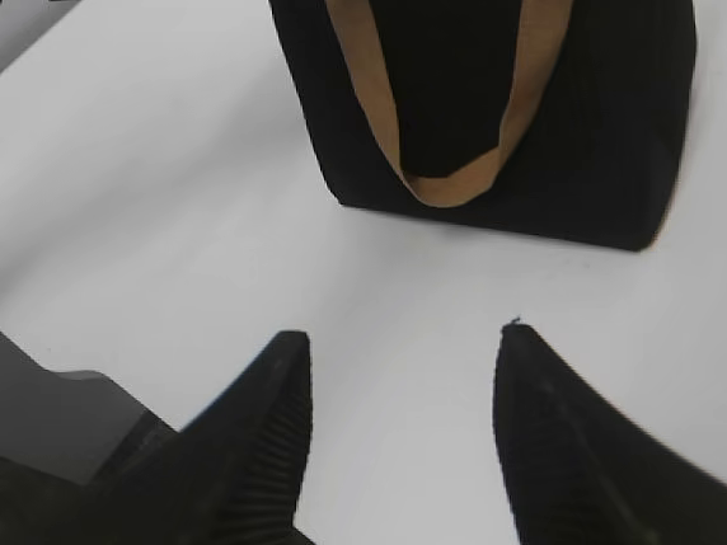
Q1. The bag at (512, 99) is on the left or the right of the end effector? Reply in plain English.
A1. Right, judging by the image.

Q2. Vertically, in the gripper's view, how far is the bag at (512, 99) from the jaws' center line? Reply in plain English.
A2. Should be 0.5 cm up.

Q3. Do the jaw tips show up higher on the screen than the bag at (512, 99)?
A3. No.

